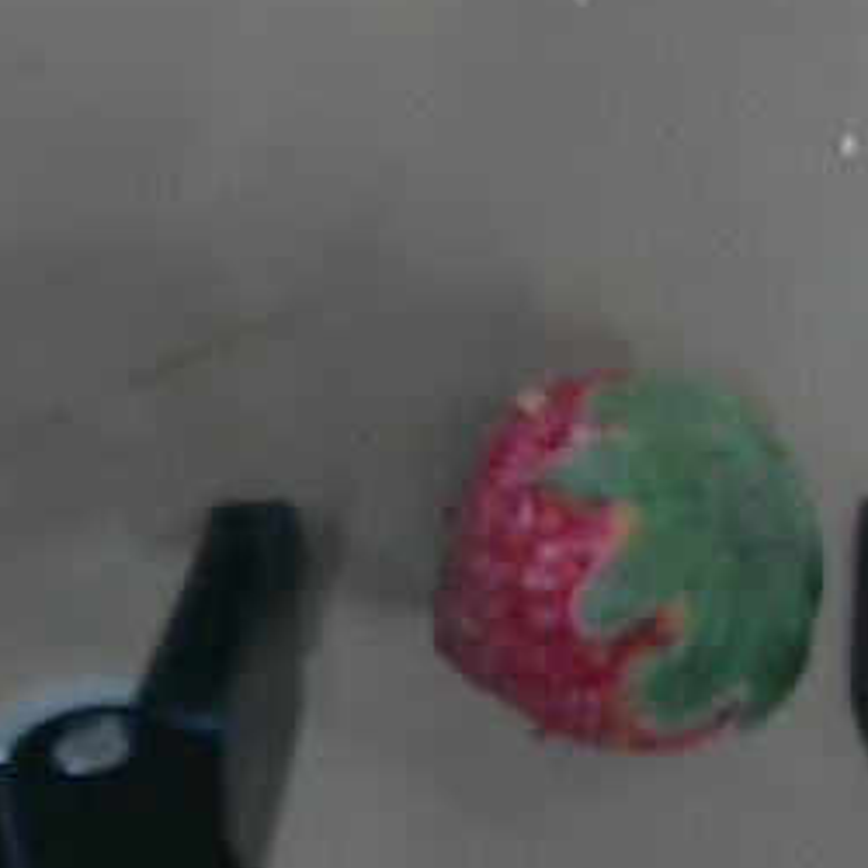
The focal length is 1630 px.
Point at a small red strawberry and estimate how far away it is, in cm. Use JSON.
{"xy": [630, 574], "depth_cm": 12.7}
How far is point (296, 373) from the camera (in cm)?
14.2
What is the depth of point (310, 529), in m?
0.149
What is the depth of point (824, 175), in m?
0.144
